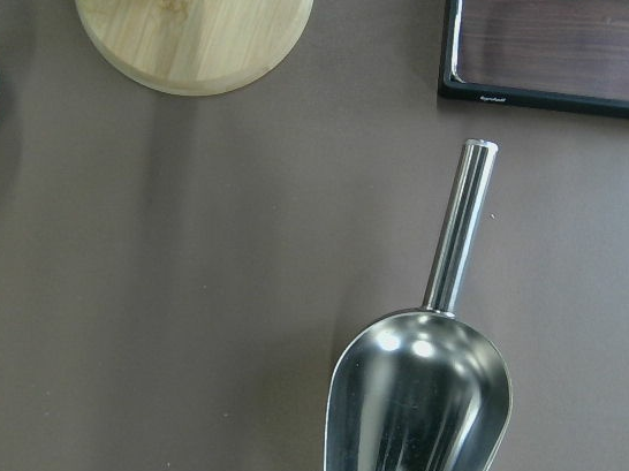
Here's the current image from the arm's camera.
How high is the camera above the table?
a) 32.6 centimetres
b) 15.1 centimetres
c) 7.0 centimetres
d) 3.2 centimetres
a) 32.6 centimetres
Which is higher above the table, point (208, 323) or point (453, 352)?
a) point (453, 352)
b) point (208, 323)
a) point (453, 352)
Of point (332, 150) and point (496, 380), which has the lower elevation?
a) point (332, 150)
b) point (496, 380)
a) point (332, 150)
